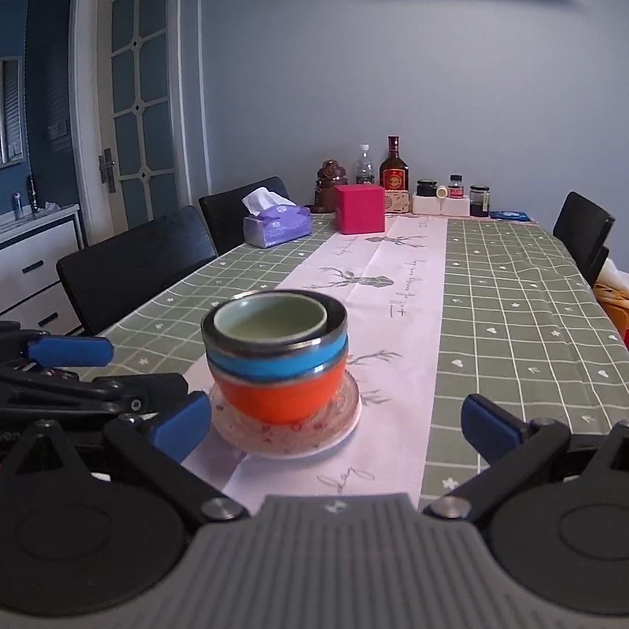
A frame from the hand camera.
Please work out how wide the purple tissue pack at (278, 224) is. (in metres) around 0.094 metres
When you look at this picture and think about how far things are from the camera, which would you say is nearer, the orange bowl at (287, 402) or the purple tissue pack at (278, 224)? the orange bowl
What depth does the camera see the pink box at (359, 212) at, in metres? around 0.984 metres
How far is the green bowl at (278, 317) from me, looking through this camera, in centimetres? around 36.2 centimetres
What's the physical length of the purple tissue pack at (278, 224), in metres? around 0.176 metres
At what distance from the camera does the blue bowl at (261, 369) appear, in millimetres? around 288 millimetres
